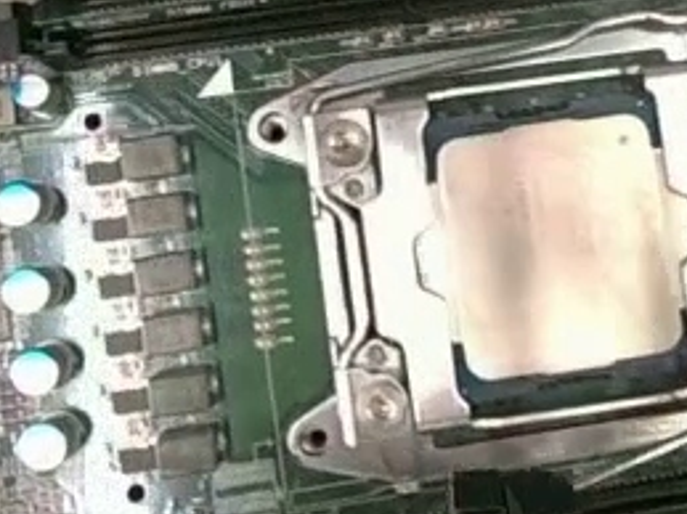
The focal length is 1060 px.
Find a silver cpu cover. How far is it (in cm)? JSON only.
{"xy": [555, 250], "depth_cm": 18.4}
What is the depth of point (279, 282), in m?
0.189
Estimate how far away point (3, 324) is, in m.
0.185
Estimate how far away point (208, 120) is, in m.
0.191
